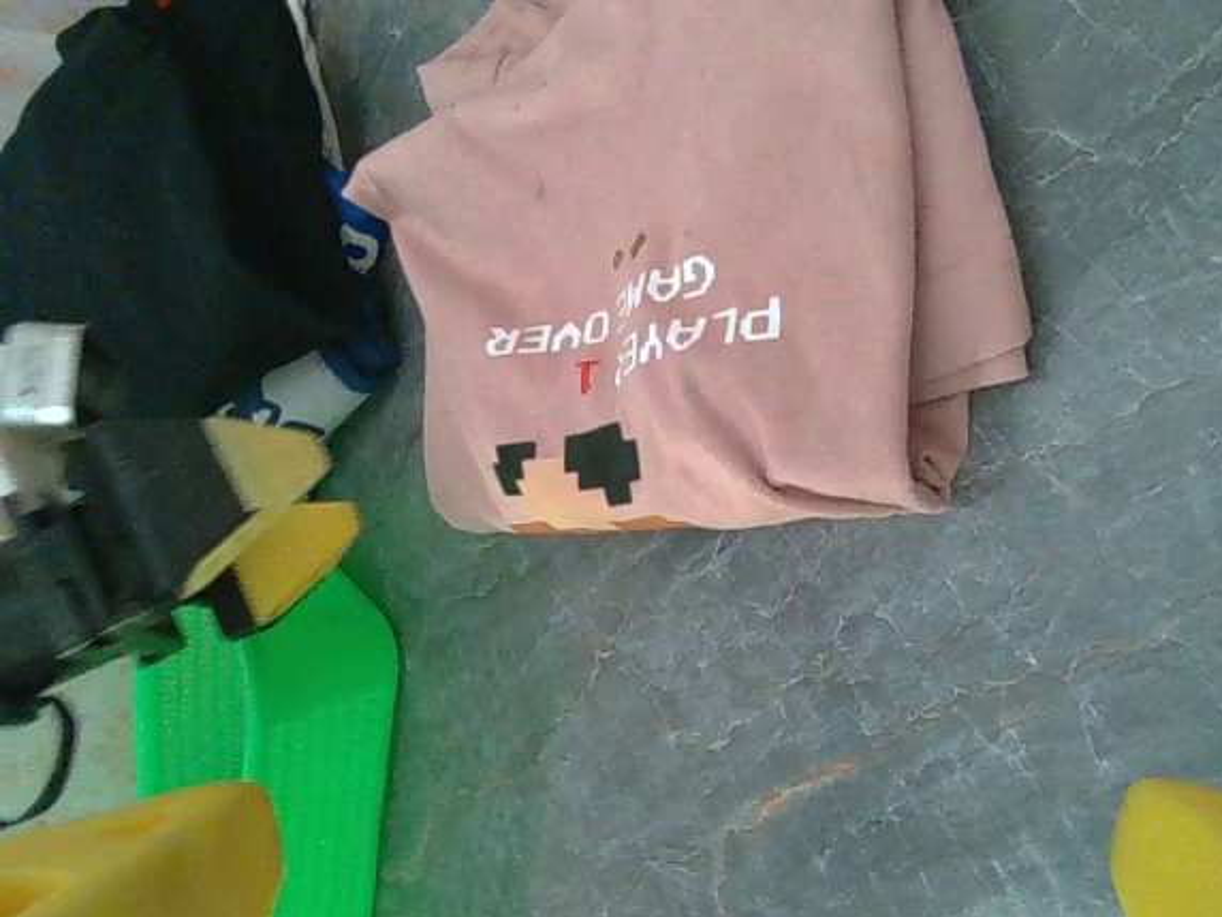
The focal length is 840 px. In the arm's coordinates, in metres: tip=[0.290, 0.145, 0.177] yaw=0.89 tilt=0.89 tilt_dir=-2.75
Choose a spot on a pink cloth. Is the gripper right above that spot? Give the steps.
Pink cloth: at (706, 236)
Spot straight below the gripper: (1183, 617)
Error right in the picture: about -0.125 m
Error up in the picture: about 0.107 m
Picture right, in the arm's axes = (cos(yaw), sin(yaw)) = (cos(0.89), sin(0.89)) = (0.629, 0.777)
Picture up, in the arm's axes = (-sin(yaw), cos(yaw)) = (-0.777, 0.629)
Move = error right * picture right + error up * picture up = -0.125 * (0.629, 0.777) + 0.107 * (-0.777, 0.629) = (-0.162, -0.030) m
New position = tip + move = (0.290, 0.145) + (-0.162, -0.030) = (0.128, 0.115) m
Length of the move = sqrt((-0.162)^2 + (-0.030)^2) = 0.165 m
Lined up (within 0.02 m)? 0.165 >= 0.02, so no
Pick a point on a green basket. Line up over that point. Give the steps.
Green basket: at (287, 706)
Spot straight below the gripper: (1183, 617)
Error right in the picture: about -0.395 m
Error up in the picture: about -0.094 m
Picture right, in the arm's axes = (cos(yaw), sin(yaw)) = (cos(0.89), sin(0.89)) = (0.629, 0.777)
Picture up, in the arm's axes = (-sin(yaw), cos(yaw)) = (-0.777, 0.629)
Move = error right * picture right + error up * picture up = -0.395 * (0.629, 0.777) + (-0.094) * (-0.777, 0.629) = (-0.175, -0.366) m
New position = tip + move = (0.290, 0.145) + (-0.175, -0.366) = (0.115, -0.221) m
Length of the move = sqrt((-0.175)^2 + (-0.366)^2) = 0.406 m
Lined up before the move (within 0.02 m)? 0.406 >= 0.02, so no
